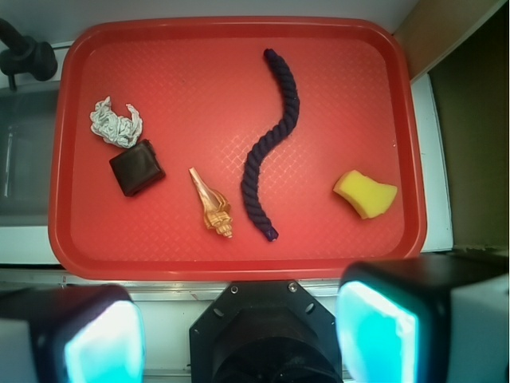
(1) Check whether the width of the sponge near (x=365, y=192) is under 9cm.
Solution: Yes.
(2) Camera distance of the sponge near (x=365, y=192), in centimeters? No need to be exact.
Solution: 26cm.
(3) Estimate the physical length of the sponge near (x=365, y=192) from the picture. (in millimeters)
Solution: 59mm.
